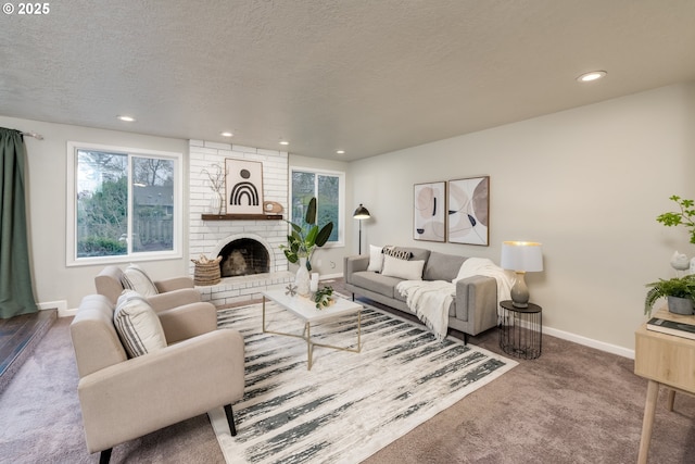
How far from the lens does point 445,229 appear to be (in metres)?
4.37

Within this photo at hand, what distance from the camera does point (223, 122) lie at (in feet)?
11.9

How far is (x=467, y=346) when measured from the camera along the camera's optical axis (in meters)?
2.99

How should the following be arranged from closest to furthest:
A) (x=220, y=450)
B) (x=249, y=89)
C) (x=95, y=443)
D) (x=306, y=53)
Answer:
(x=95, y=443) < (x=220, y=450) < (x=306, y=53) < (x=249, y=89)

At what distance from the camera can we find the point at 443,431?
1803mm

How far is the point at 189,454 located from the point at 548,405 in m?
2.36

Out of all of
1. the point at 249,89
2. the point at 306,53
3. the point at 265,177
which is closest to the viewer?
the point at 306,53

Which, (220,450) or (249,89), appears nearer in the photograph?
(220,450)

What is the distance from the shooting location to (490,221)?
3.84 metres

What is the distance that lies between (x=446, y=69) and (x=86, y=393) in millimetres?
2987

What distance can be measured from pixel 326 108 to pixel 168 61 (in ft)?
4.79

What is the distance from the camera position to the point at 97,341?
1.43 metres

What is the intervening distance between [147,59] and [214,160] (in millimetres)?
2632

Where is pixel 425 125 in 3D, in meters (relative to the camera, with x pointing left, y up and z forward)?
(-0.99, 1.36, 3.71)

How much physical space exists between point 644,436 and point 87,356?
276 centimetres

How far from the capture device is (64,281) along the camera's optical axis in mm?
3789

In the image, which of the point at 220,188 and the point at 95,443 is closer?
the point at 95,443

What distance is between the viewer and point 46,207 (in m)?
3.69

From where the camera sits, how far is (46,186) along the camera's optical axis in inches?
145

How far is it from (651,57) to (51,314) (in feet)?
20.8

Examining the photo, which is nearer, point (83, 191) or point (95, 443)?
point (95, 443)

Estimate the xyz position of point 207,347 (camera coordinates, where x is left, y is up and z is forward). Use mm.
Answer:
(785, -648, 1636)

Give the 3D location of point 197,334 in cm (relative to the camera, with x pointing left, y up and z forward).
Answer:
(118, -80, 227)
